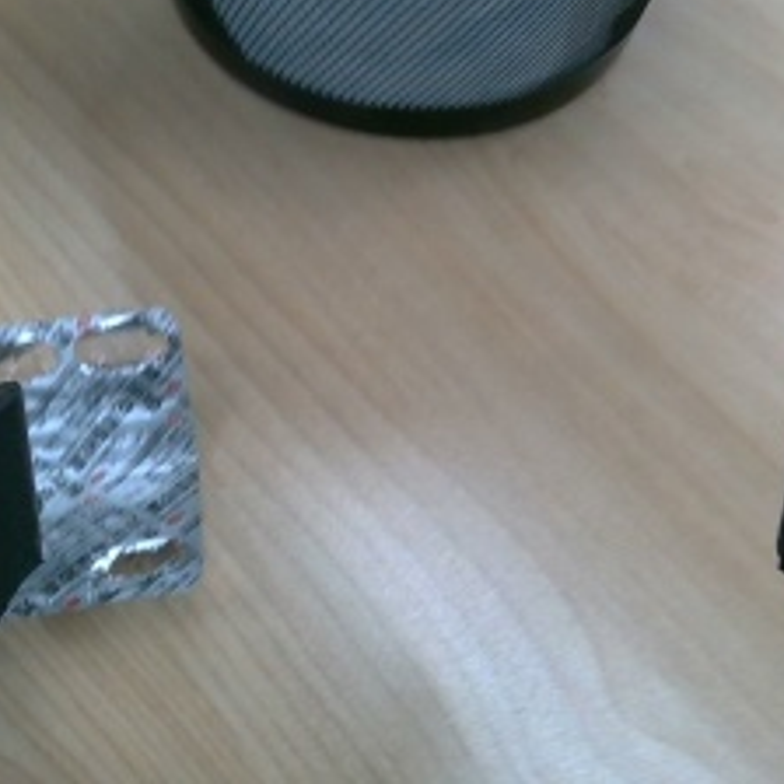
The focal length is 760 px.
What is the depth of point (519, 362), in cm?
22.5
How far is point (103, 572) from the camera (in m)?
0.171
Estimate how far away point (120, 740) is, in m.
0.174
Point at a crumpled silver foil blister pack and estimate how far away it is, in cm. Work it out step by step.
Pixel: (96, 460)
Edges: (60, 318), (108, 601)
Apparent size = sqrt((108 - 60)^2 + (601 - 318)^2) = 287 px
Actual size ≈ 7.1 cm
Depth = focal length * actual size / apparent size = 760 * 7.1 / 287 = 18.8 cm
